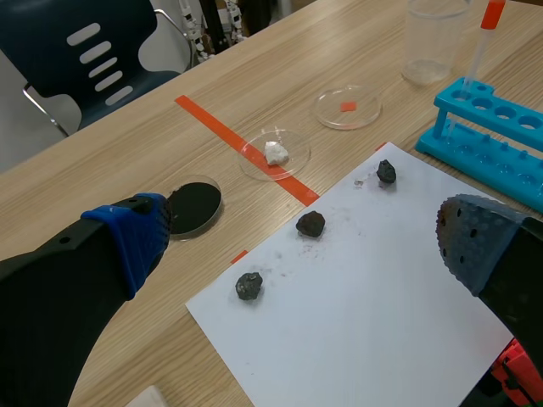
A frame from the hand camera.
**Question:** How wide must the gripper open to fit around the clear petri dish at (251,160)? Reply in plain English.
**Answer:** Maybe 9.2cm.

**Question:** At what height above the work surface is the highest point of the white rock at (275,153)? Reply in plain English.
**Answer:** Its top is 1.6cm up.

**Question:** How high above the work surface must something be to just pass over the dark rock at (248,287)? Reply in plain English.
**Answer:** Its top is 2.0cm up.

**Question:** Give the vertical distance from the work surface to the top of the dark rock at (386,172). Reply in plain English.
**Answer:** It reaches 1.8cm.

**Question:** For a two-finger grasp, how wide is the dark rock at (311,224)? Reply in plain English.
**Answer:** About 2.6cm across.

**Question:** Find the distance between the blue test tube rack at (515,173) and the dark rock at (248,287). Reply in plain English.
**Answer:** Roughly 28.8cm.

